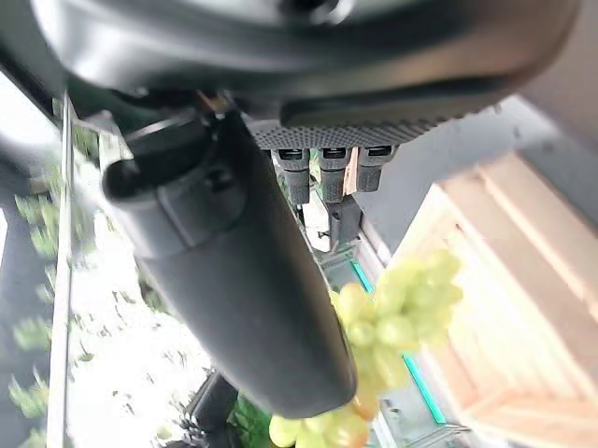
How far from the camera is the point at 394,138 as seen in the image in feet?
0.273

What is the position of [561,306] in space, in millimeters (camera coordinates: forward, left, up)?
(322, -301, -86)

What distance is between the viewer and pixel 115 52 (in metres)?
0.044

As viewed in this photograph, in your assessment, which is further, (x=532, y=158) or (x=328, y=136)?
(x=532, y=158)

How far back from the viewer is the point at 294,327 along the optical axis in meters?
0.083

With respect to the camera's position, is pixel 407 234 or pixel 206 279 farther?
pixel 407 234

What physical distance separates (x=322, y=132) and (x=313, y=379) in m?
0.081

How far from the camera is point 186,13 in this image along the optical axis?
0.136 ft

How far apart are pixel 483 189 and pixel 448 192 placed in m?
0.047

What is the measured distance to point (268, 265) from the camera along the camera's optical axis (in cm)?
7.3

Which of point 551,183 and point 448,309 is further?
point 551,183

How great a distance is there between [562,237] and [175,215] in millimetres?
463

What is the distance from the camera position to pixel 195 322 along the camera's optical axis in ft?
0.253

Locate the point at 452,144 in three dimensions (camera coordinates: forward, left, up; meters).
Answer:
(0.535, -0.291, 0.167)

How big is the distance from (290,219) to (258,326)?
0.031 m

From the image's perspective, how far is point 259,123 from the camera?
0.244 feet

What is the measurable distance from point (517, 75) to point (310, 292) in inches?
2.67

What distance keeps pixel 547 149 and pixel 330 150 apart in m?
0.399

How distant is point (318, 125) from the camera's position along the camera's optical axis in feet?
0.210

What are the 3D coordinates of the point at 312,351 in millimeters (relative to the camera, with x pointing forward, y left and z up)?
(91, -4, -39)

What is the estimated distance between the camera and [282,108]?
0.193ft

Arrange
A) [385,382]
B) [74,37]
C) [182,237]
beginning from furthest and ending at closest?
[385,382]
[182,237]
[74,37]

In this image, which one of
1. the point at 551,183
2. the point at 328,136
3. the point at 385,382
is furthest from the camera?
the point at 551,183
